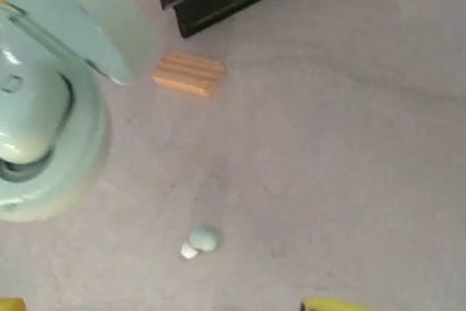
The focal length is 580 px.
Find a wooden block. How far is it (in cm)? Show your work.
Pixel: (186, 72)
Endpoints: (184, 90), (193, 55)
Span in pixels = sqrt((193 - 184)^2 + (90 - 55)^2) = 36 px
Real span: about 3.2 cm
Depth = focal length * real span / span in pixels = 580 * 3.2 / 36 = 51.6 cm
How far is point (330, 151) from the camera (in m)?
0.397
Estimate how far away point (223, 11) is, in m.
0.520
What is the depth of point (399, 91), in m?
0.396
